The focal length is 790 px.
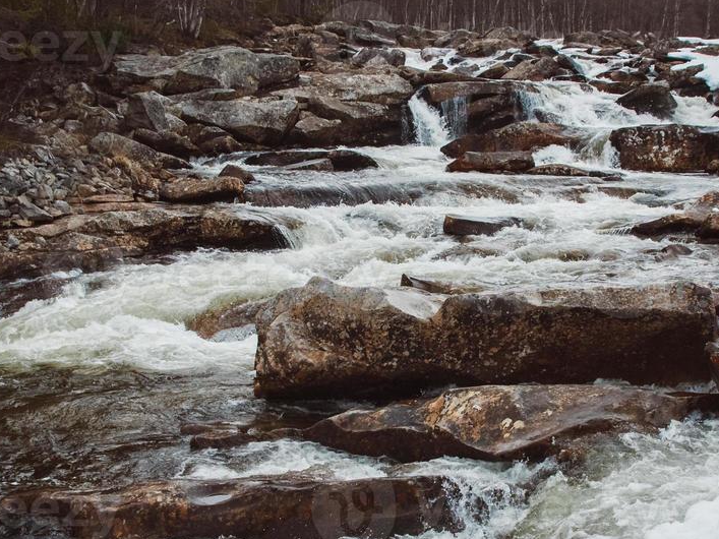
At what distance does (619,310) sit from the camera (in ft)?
22.1

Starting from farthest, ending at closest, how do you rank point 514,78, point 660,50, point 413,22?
1. point 413,22
2. point 660,50
3. point 514,78

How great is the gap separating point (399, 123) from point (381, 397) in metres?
20.9

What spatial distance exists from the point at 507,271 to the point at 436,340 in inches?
177

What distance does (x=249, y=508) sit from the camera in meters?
4.99

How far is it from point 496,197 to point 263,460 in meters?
12.1

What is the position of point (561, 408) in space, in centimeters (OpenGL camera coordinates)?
(159, -109, -601)

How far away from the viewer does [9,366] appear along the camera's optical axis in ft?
29.8

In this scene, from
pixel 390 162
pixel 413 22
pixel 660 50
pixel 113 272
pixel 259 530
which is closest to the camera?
pixel 259 530

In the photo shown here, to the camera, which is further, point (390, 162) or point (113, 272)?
point (390, 162)

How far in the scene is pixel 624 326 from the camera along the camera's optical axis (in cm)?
673

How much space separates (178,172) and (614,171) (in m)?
11.4

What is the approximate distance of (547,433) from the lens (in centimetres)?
571

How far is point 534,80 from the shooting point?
33244 millimetres

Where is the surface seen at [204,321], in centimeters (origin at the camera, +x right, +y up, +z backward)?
(-193, -67, -1011)

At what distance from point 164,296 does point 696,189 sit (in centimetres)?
1242

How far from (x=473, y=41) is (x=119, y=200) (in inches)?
1513

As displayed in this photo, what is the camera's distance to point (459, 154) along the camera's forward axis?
930 inches

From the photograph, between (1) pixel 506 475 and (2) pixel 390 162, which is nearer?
(1) pixel 506 475

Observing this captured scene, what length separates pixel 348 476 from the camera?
5.42 meters

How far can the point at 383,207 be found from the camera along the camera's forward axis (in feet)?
52.2

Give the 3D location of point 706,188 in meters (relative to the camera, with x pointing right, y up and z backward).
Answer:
(8.02, 1.87, -17.73)
